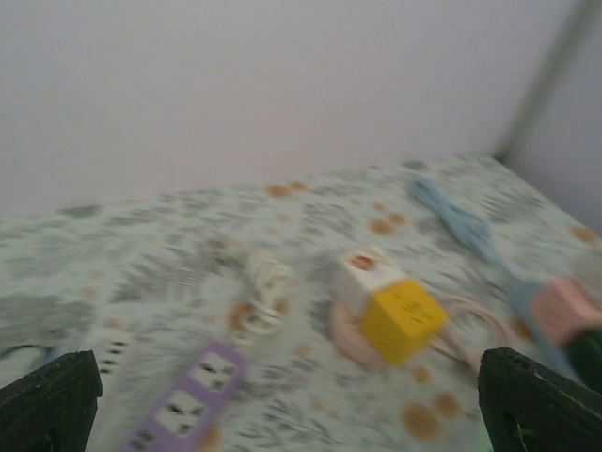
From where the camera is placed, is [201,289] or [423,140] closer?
[201,289]

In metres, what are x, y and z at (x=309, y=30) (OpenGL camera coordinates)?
(0.012, 0.268, -0.558)

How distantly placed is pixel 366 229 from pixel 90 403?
1.905ft

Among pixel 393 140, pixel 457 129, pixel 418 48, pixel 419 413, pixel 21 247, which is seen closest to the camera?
pixel 419 413

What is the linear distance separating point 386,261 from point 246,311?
7.01 inches

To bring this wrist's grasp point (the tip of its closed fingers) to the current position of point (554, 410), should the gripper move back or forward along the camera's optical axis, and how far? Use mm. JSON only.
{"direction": "back", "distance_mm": 24}

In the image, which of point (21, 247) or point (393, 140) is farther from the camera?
point (393, 140)

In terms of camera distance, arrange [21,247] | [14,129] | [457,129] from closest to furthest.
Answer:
1. [14,129]
2. [21,247]
3. [457,129]

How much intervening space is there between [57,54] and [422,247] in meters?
0.554

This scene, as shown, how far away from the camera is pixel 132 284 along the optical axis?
50.2cm

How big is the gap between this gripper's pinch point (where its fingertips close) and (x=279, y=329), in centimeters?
40.3

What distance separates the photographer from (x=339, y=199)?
2.298 feet

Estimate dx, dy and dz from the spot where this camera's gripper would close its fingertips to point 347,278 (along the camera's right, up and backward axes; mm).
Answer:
(55, -25, -370)

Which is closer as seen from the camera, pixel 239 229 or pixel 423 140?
pixel 239 229

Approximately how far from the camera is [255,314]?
470 millimetres

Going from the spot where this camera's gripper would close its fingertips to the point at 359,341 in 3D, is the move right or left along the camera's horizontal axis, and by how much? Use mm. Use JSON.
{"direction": "right", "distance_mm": 68}

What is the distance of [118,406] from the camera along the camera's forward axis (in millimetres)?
391

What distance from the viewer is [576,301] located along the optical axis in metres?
0.472

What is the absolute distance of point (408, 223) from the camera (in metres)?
0.677

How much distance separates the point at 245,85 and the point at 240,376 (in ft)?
1.275

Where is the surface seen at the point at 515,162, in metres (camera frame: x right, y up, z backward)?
(0.467, 0.138, -0.909)

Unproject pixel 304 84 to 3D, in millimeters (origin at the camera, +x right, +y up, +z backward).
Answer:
(4, 213, -612)

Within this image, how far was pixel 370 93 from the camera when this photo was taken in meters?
0.675

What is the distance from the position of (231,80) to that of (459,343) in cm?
44.7

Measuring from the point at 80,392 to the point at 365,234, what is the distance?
57.4 centimetres

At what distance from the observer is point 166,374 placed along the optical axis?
16.68 inches

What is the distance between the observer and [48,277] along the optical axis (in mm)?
490
